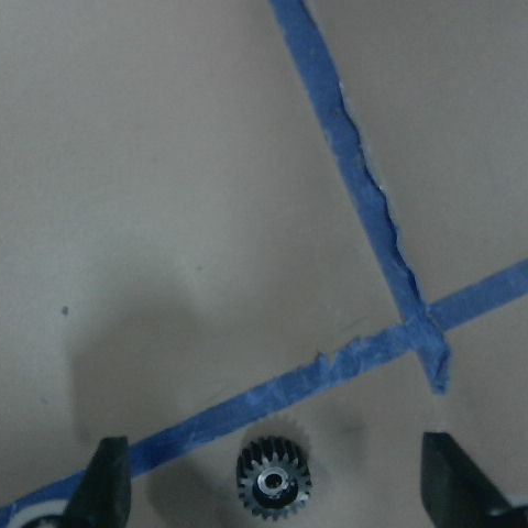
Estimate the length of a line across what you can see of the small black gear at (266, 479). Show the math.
True size ≈ 2.2 cm
Endpoints: (238, 485), (308, 471)
Size in pixels = √((308 - 238)² + (485 - 471)²) = 71 px
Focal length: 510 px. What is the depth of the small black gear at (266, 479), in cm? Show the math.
Distance = focal length · true size / size in pixels = 510 · 2.2 / 71 = 15.8 cm
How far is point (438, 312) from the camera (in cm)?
15.3
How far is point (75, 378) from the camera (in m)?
0.153
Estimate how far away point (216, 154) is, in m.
0.144
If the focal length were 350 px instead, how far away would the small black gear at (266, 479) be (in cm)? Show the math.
Distance = focal length · true size / size in pixels = 350 · 2.2 / 71 = 10.8 cm
